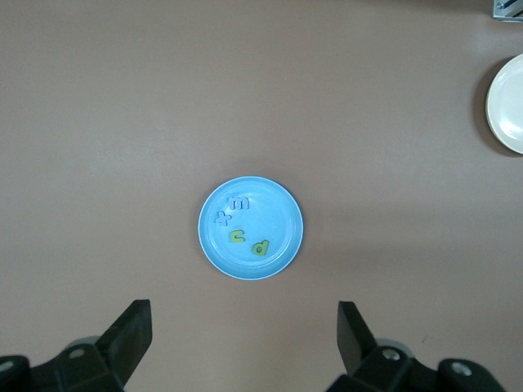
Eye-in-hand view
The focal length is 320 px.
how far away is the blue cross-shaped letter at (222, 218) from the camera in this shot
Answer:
It's 62.0cm away.
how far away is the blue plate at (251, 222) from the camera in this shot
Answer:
It's 62.2cm away.
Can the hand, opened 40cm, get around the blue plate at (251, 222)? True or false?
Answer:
true
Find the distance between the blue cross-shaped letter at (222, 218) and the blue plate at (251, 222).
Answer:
Around 5.6cm.
